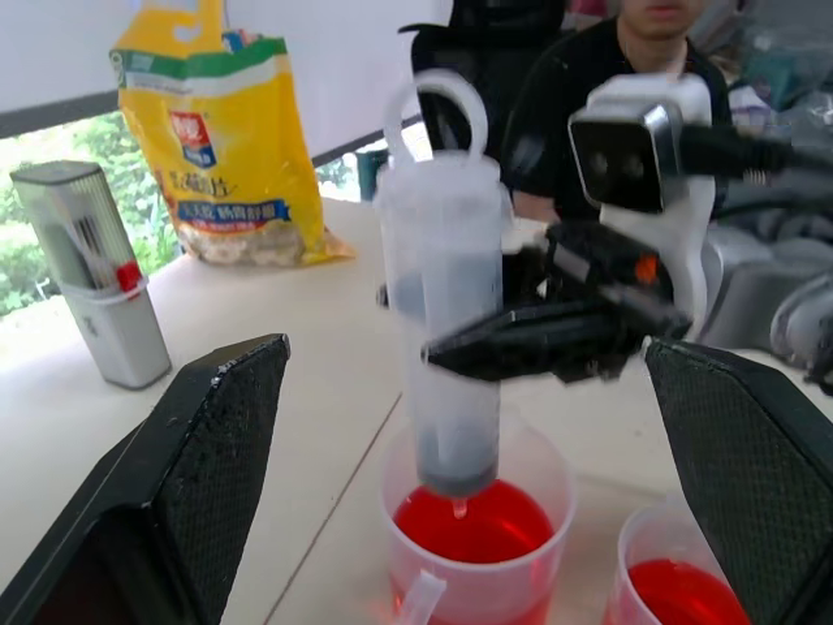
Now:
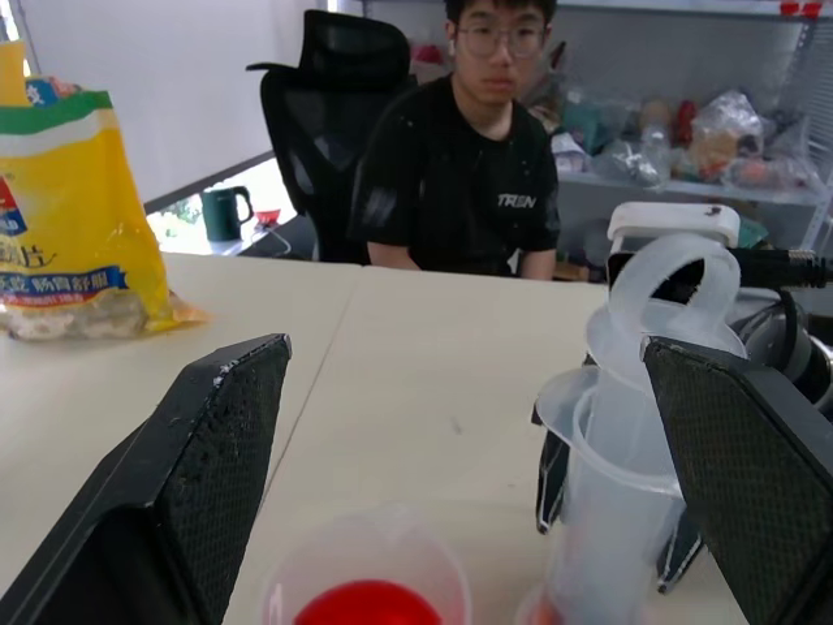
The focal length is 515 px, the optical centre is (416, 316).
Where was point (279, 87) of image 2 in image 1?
[429, 48]
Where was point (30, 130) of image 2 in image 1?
[222, 73]
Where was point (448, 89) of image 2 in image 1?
[612, 33]
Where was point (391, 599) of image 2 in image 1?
[507, 499]
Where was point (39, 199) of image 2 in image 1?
[226, 136]
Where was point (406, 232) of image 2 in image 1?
[552, 182]
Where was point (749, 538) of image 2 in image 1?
on the gripper
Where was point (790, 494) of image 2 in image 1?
on the gripper
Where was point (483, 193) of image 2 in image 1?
hidden
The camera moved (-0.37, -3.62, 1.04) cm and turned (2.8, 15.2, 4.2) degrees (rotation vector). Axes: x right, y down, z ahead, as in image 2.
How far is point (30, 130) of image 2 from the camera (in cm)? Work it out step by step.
Match in image 1: (222, 73)
Lens distortion: too large to triangulate
Depth by eye ≈ 42.1 cm
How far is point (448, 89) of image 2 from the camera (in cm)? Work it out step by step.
Match in image 1: (612, 33)
Lens distortion: small
Without the rotation = (612, 33) rotated by (-2.8, -15.2, -4.2) degrees = (446, 72)
Disparity in y = 72 - 89 = -17 px
Pixels from centre = 72 - 316 = -244 px
Depth = (focal length · move down - pixels from centre · move ahead) / disparity = (515 · (-3.62) - (-244) · 1.04) / (-17) = (-1864.3 - (-253.76)) / (-17) = -1610.54 / (-17) = 94.7 cm
